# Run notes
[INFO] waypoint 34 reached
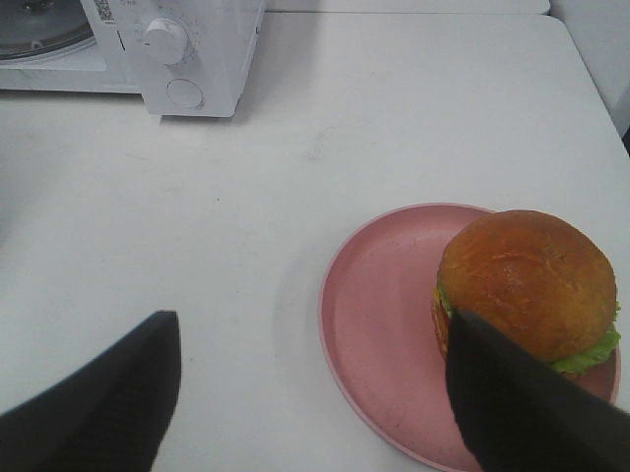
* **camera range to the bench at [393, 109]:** 545 millimeters
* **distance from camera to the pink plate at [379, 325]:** 371 millimeters
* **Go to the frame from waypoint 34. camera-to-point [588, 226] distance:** 434 millimeters
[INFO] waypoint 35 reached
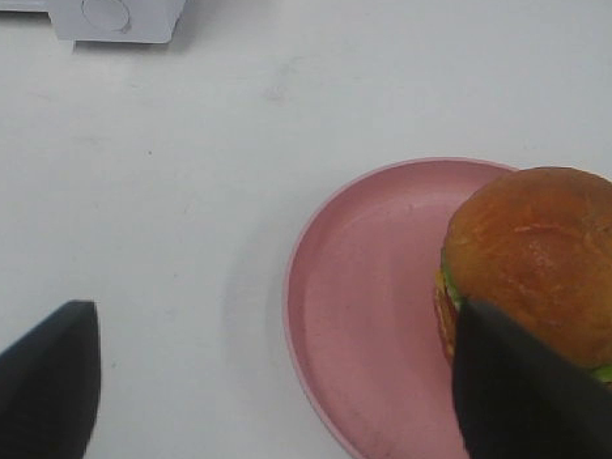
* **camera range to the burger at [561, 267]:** 298 millimeters
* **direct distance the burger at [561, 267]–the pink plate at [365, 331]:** 118 millimeters
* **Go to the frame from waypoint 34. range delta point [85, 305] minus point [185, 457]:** 74 millimeters
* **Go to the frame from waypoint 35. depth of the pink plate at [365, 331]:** 375 millimeters
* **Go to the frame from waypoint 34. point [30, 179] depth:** 487 millimeters
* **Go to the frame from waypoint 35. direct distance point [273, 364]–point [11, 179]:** 227 millimeters
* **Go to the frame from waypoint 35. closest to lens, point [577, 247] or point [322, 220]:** point [577, 247]
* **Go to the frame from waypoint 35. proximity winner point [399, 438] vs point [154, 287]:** point [399, 438]
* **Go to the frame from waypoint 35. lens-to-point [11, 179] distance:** 443 millimeters
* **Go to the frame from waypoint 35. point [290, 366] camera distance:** 369 millimeters
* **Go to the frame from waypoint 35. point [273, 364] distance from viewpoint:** 369 millimeters
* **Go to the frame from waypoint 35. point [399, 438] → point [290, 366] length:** 68 millimeters
